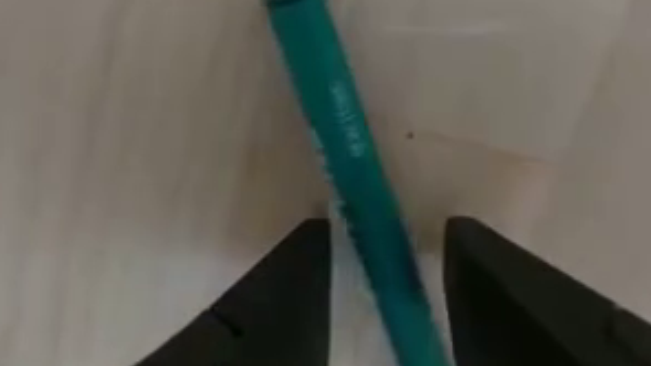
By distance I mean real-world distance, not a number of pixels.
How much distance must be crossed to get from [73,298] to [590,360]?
68 mm

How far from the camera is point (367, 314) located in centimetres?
10.7

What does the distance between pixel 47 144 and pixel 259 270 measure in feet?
0.103

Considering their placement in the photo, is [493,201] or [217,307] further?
[493,201]

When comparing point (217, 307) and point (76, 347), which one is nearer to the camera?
point (217, 307)

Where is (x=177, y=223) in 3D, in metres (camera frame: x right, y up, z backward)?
(-0.020, -0.005, -0.097)

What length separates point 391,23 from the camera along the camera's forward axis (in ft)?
0.293

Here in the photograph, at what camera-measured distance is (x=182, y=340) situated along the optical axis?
6.9 cm

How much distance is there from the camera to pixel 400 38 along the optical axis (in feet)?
0.296

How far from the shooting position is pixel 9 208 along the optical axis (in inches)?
3.66

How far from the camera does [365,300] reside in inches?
4.19

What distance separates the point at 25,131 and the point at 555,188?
0.237 ft

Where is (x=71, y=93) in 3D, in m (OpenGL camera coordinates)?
(-0.032, 0.011, -0.088)

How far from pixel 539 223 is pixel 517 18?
0.101ft

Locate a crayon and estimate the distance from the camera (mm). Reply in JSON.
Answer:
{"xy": [363, 192], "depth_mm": 94}

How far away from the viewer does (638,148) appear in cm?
10.2

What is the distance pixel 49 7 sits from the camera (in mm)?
83
